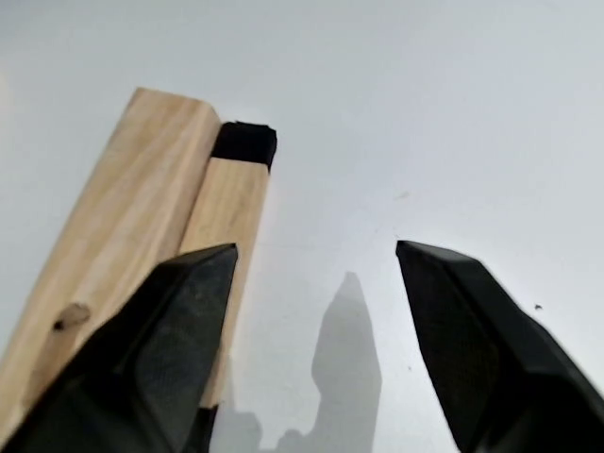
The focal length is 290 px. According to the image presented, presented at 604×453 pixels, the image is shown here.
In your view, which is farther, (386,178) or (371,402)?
(386,178)

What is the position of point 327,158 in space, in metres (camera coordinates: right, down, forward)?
(0.010, -0.040, 0.143)

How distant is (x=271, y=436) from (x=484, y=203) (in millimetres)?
132

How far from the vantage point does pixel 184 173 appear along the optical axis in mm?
119

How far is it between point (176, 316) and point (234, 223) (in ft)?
0.202

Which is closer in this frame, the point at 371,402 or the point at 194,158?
the point at 371,402

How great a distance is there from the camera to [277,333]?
10.8 centimetres

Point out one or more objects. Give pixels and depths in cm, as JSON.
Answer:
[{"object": "short black-tipped crossbar", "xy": [230, 202], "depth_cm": 12.2}]

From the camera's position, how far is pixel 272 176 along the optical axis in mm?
137

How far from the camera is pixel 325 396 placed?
101 mm

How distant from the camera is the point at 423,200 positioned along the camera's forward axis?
5.31 inches

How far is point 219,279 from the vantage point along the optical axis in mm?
85

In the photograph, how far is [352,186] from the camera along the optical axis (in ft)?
0.449

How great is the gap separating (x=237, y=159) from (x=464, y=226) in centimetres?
10.8

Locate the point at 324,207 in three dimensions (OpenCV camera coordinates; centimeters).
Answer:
(0.8, -1.5, 13.2)

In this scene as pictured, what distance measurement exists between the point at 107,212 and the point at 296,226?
7.4cm

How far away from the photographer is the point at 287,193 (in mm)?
134

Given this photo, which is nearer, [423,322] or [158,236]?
[423,322]
